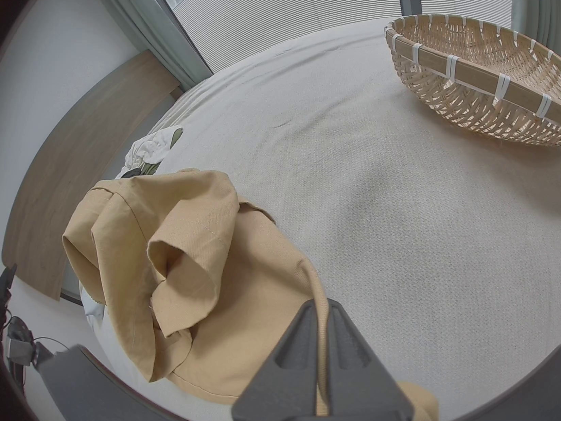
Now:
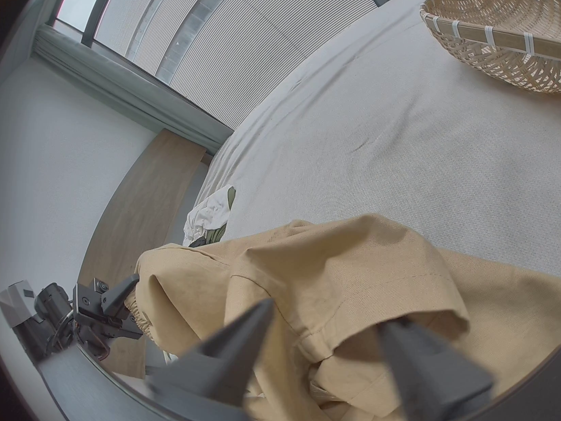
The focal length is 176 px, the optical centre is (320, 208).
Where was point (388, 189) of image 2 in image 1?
[276, 167]
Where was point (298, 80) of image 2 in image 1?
[286, 49]
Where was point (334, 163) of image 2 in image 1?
[256, 133]
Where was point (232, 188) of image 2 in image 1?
[180, 130]
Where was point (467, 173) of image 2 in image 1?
[339, 173]
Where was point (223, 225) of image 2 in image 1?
[159, 162]
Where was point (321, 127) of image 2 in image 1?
[268, 99]
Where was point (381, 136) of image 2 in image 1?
[299, 122]
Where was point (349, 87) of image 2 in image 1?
[311, 72]
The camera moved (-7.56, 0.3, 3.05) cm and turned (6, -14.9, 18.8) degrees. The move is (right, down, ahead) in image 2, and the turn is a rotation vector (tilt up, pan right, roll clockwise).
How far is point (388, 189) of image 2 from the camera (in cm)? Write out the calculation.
Same point in image 1: (276, 167)
Lens distortion: small
Without the rotation = (276, 167) rotated by (-6, 14.9, -18.8) degrees = (315, 195)
Shift in x = 315 − 388 = -73 px
Pixels from centre = 315 − 320 = -5 px
Depth = (focal length × move right − pixels from centre × move ahead) / shift = (176 × (-7.56) − (-5) × 3.05) / (-73) = (-1330.56 − (-15.25)) / (-73) = -1315.31 / (-73) = 18.0 cm
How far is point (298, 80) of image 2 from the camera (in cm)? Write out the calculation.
Same point in image 1: (286, 49)
Lens distortion: too large to triangulate
Depth ≈ 60.4 cm
